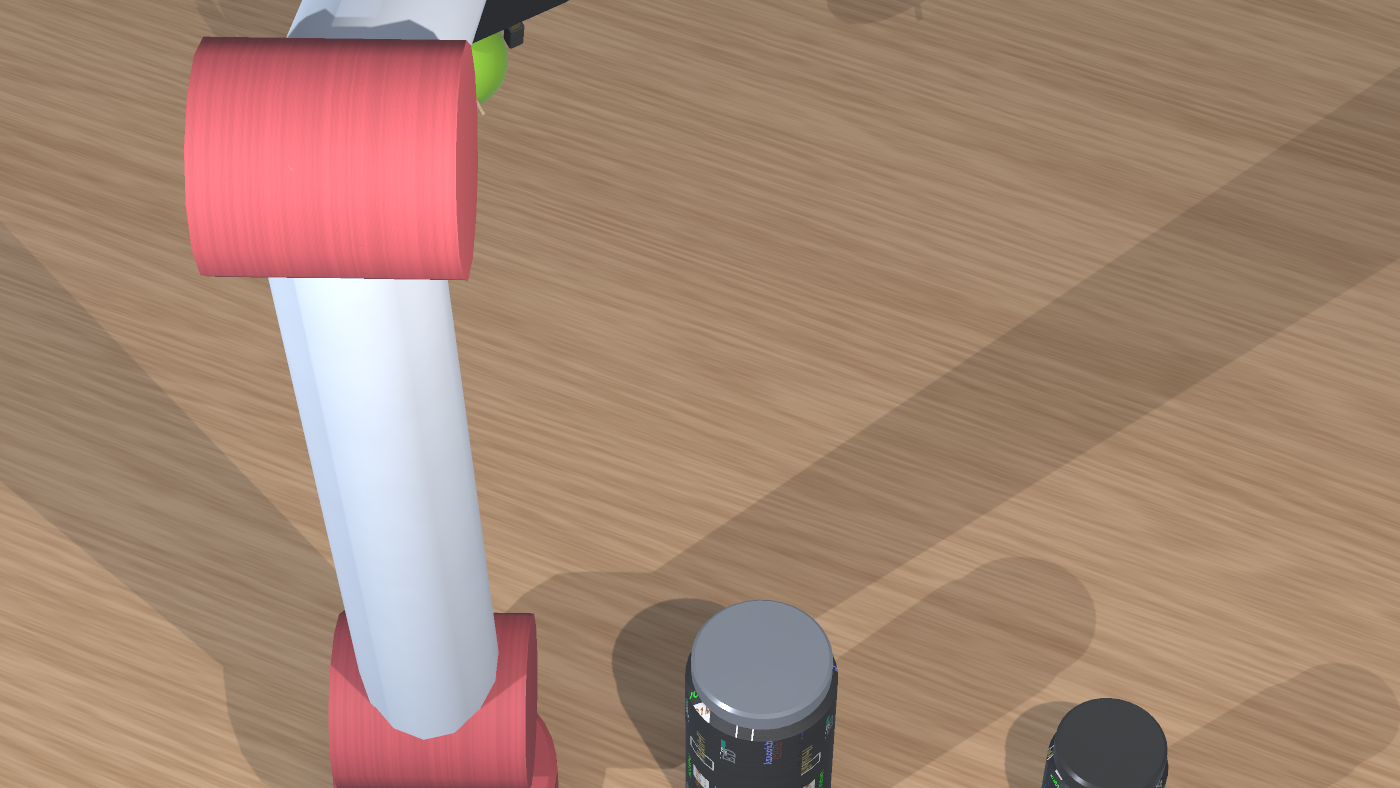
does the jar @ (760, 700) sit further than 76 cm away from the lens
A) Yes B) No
A)
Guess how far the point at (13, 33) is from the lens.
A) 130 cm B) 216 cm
B)
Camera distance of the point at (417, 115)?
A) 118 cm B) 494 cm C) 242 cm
A)
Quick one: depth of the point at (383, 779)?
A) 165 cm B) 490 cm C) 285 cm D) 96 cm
A)
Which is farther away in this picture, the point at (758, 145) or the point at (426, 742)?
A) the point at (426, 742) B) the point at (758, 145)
B)
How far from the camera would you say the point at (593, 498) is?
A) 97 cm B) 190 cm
B)
